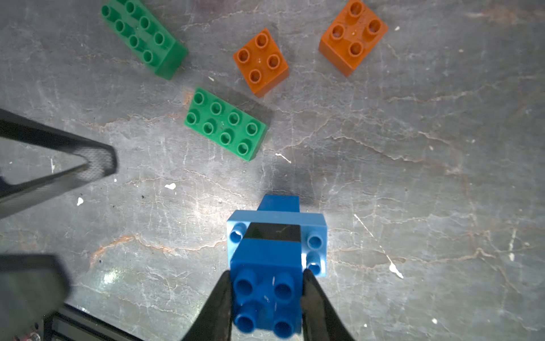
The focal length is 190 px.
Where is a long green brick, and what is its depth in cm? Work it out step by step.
Position in the image: (133, 23)
Edge pixels: (130, 48), (158, 20)
Apparent span = √((158 - 130)² + (48 - 20)²) = 40 px
Actual span ≈ 3.0 cm
Distance from the camera = focal length × actual span / apparent span = 190 × 3.0 / 40 = 14.2 cm
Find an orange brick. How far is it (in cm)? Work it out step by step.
Position in the image: (356, 30)
Edge pixels: (333, 21), (369, 52)
Apparent span = √((369 - 333)² + (52 - 21)²) = 48 px
Actual span ≈ 3.1 cm
Distance from the camera = focal length × actual span / apparent span = 190 × 3.1 / 48 = 12.3 cm
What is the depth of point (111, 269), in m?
0.220
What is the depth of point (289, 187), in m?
0.172
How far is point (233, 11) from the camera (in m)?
0.158
